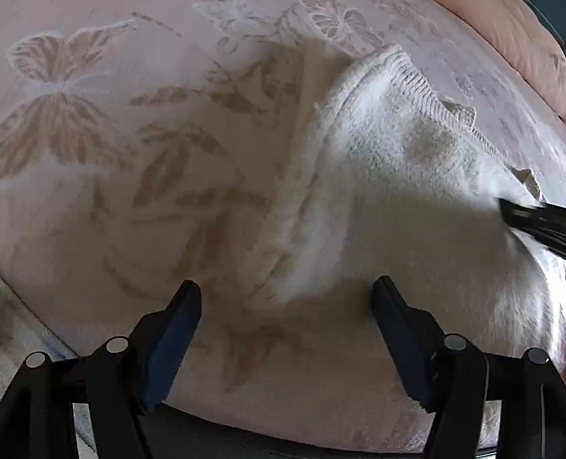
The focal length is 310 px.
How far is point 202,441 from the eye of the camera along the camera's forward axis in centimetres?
10.4

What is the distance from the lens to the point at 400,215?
0.169 m

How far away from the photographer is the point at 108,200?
0.118 m

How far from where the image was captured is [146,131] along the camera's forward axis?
0.448 ft

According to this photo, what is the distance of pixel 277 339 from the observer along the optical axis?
0.445 ft

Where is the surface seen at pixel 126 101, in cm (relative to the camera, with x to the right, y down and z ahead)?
(-8.3, -6.6, 13.8)

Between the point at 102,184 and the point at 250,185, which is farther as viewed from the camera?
the point at 250,185

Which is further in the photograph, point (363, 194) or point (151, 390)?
point (363, 194)

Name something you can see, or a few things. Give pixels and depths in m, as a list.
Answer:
- pink bedspread [95,86]: 0.132 m

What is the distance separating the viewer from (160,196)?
0.129 m

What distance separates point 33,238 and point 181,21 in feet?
0.579

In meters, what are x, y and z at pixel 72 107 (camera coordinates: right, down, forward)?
(-0.109, -0.060, 0.122)

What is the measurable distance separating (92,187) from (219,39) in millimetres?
139

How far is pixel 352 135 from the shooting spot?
167 millimetres

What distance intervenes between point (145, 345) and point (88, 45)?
178mm

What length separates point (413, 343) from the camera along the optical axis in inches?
3.27

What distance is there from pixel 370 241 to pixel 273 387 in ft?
0.290

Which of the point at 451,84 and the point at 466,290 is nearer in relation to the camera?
the point at 466,290
